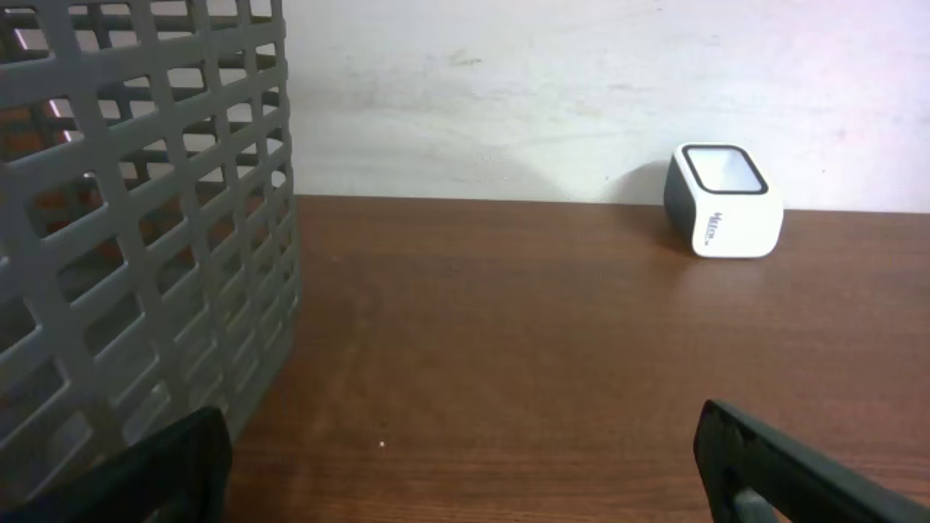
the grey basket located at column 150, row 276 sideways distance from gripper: 12.0 cm left
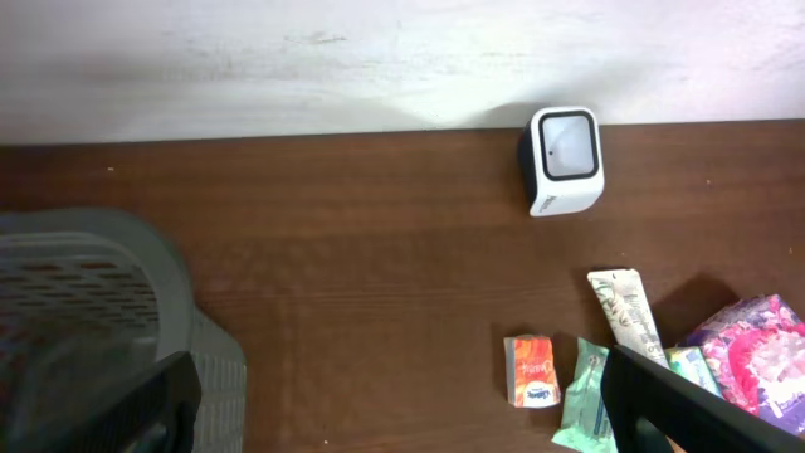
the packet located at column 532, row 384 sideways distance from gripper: 14.8 cm right
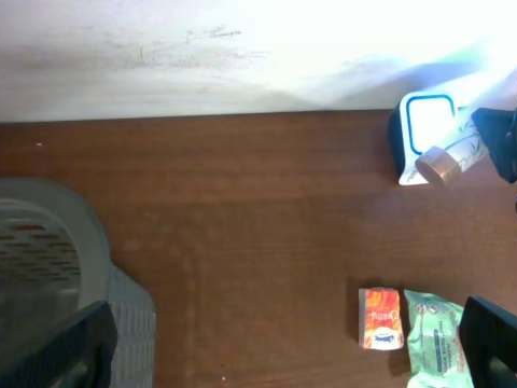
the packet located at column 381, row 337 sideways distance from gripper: 11.9 cm right
